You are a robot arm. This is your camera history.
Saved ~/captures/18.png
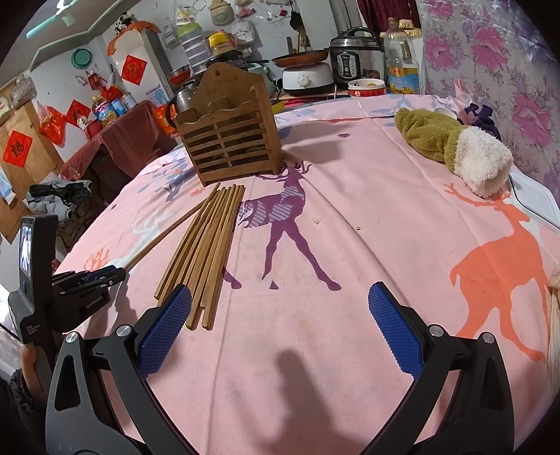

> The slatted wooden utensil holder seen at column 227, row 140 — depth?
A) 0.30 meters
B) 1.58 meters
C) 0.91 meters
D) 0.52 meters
A)
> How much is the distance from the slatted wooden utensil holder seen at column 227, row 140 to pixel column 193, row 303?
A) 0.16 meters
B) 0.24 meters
B)
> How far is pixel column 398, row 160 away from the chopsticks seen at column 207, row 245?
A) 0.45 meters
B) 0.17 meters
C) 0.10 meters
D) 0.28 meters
D)
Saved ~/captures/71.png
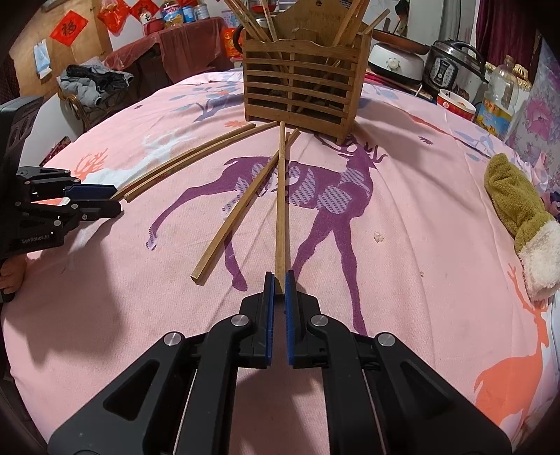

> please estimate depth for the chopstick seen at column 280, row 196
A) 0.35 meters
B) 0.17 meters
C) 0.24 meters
B)
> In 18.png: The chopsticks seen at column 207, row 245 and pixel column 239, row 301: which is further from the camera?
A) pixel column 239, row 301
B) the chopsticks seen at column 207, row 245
B)
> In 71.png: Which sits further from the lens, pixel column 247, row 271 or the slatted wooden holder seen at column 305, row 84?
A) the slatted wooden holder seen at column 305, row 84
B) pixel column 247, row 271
A)
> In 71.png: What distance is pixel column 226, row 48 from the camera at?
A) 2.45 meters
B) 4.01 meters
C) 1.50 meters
C)
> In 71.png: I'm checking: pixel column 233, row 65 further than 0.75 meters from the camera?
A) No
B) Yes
B)
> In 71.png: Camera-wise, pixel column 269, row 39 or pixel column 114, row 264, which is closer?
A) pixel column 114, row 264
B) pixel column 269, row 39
A)
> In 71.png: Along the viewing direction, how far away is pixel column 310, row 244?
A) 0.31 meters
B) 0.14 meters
B)
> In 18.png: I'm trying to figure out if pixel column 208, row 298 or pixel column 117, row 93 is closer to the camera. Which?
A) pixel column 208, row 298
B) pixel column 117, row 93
A)
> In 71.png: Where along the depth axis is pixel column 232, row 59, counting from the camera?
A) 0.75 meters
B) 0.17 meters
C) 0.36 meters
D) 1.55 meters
D)
